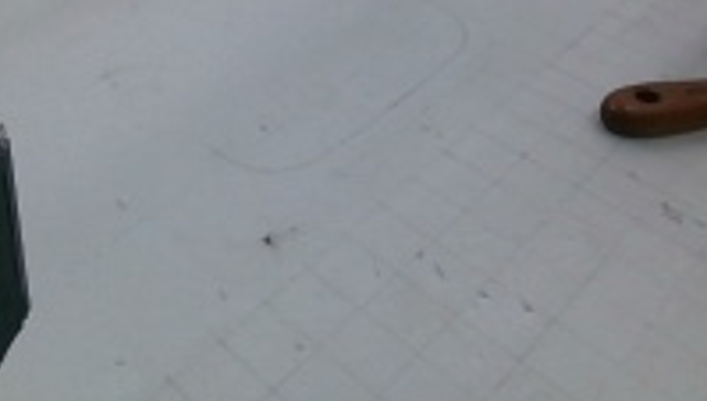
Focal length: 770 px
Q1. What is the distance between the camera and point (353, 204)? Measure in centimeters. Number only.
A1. 28.8

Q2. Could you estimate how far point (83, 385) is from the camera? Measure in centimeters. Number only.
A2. 23.2

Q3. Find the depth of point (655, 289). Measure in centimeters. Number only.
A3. 26.9

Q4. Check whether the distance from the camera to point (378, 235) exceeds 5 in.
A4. Yes.

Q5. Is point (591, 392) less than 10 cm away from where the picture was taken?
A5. No.

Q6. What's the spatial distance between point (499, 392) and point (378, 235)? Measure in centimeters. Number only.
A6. 6.9

